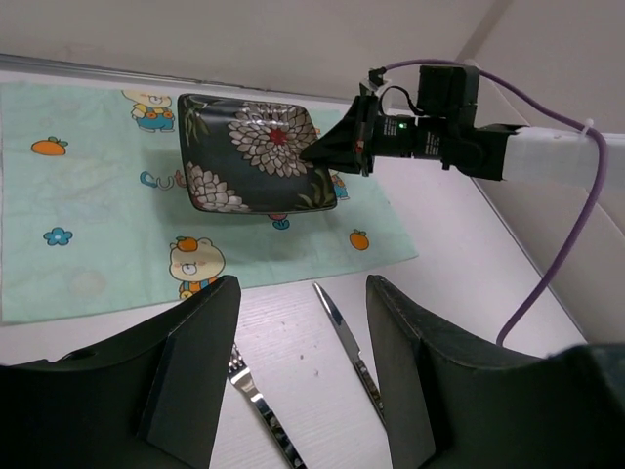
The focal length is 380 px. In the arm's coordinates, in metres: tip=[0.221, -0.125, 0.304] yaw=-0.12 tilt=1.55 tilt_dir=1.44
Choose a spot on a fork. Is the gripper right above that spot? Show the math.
Fork: at (239, 375)
Spot straight below the gripper: (190, 431)
Offset right in the picture ≈ 0.042 m
Offset up in the picture ≈ 0.059 m
Picture right, in the arm's axes = (cos(yaw), sin(yaw)) = (cos(-0.12), sin(-0.12)) = (0.993, -0.120)
Picture up, in the arm's axes = (-sin(yaw), cos(yaw)) = (0.120, 0.993)
Move = offset right * picture right + offset up * picture up = 0.042 * (0.993, -0.120) + 0.059 * (0.120, 0.993) = (0.049, 0.054) m
New position = tip + move = (0.221, -0.125) + (0.049, 0.054) = (0.270, -0.071) m
Length of the move = sqrt(0.049^2 + 0.054^2) = 0.073 m
Lined up (within 0.02 m)? 0.073 >= 0.02, so no
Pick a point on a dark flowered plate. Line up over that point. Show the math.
Dark flowered plate: at (241, 147)
Spot straight below the gripper: (190, 431)
Offset right in the picture ≈ -0.009 m (as if seen from straight overhead; perspective puts the point's pixel right of the landing spot)
Offset up in the picture ≈ 0.315 m
Picture right, in the arm's axes = (cos(yaw), sin(yaw)) = (cos(-0.12), sin(-0.12)) = (0.993, -0.120)
Picture up, in the arm's axes = (-sin(yaw), cos(yaw)) = (0.120, 0.993)
Move = offset right * picture right + offset up * picture up = -0.009 * (0.993, -0.120) + 0.315 * (0.120, 0.993) = (0.029, 0.314) m
New position = tip + move = (0.221, -0.125) + (0.029, 0.314) = (0.250, 0.189) m
Length of the move = sqrt(0.029^2 + 0.314^2) = 0.315 m
Lined up already (within 0.02 m)? 0.315 >= 0.02, so no
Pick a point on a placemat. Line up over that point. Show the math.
Placemat: at (104, 234)
Spot straight below the gripper: (190, 431)
Offset right in the picture ≈ -0.137 m
Offset up in the picture ≈ 0.201 m
Picture right, in the arm's axes = (cos(yaw), sin(yaw)) = (cos(-0.12), sin(-0.12)) = (0.993, -0.120)
Picture up, in the arm's axes = (-sin(yaw), cos(yaw)) = (0.120, 0.993)
Move = offset right * picture right + offset up * picture up = -0.137 * (0.993, -0.120) + 0.201 * (0.120, 0.993) = (-0.112, 0.216) m
New position = tip + move = (0.221, -0.125) + (-0.112, 0.216) = (0.109, 0.091) m
Length of the move = sqrt((-0.112)^2 + 0.216^2) = 0.243 m
Lined up already (within 0.02 m)? 0.243 >= 0.02, so no
